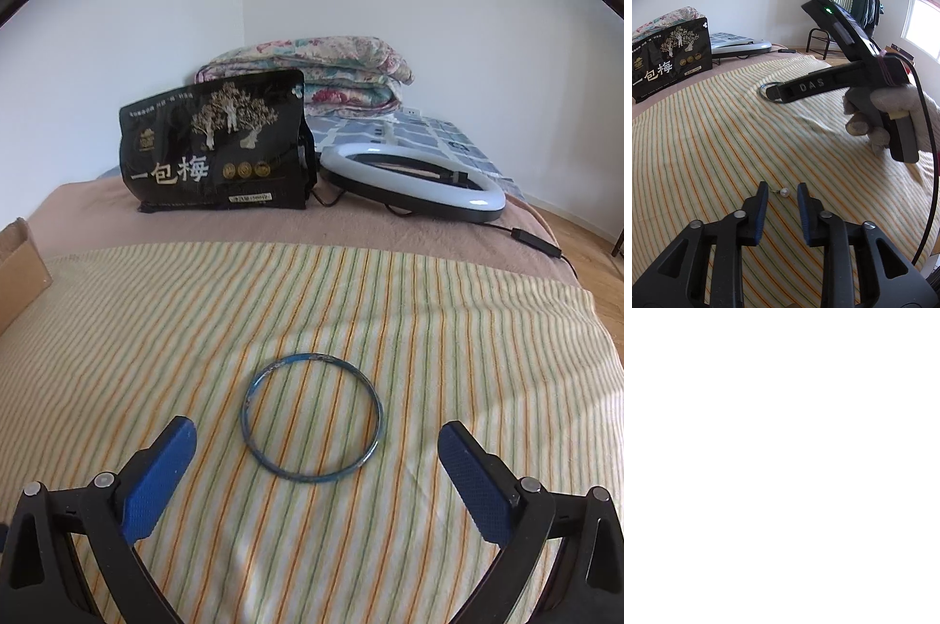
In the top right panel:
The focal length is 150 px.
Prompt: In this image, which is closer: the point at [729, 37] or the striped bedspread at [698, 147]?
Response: the striped bedspread at [698, 147]

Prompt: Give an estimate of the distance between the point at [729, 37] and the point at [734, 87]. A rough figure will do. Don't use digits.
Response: ninety-two centimetres

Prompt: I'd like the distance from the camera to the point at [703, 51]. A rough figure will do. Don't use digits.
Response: twenty-five centimetres

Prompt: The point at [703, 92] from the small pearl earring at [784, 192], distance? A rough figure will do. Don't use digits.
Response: twenty-two centimetres

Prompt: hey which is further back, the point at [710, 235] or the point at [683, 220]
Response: the point at [683, 220]

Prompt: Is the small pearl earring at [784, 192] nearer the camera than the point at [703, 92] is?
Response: yes

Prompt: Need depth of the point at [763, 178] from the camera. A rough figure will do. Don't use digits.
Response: fourteen centimetres

